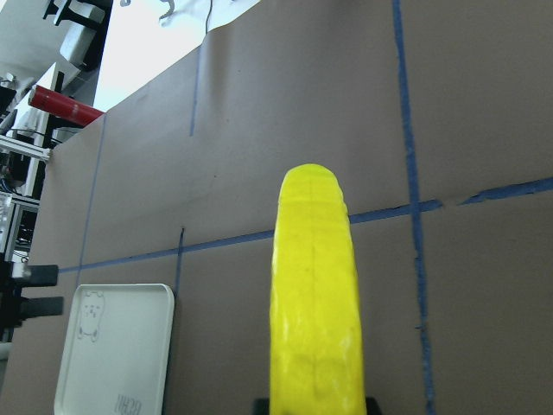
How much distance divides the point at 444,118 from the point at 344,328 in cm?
33.6

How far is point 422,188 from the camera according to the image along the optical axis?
0.392 metres

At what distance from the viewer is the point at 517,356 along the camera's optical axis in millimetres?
306

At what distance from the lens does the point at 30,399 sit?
0.936 meters

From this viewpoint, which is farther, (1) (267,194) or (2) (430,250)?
(1) (267,194)

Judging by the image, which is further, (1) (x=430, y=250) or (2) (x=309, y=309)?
(1) (x=430, y=250)

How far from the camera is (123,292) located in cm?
74.7

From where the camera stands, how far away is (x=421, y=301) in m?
0.367

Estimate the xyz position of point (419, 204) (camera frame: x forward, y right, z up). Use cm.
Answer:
(39.0, 13.9, 0.2)

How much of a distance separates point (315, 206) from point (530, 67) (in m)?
0.321

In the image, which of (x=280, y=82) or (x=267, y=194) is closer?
(x=267, y=194)

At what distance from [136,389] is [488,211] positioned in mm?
587

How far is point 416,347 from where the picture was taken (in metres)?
0.360

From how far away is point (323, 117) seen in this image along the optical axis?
1.657 ft

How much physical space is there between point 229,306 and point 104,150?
63.8cm

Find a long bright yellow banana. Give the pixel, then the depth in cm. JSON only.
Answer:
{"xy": [313, 293], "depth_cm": 12.0}

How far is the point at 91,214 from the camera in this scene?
0.948 m

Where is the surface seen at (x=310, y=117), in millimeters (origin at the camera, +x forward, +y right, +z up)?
(521, 43, 116)
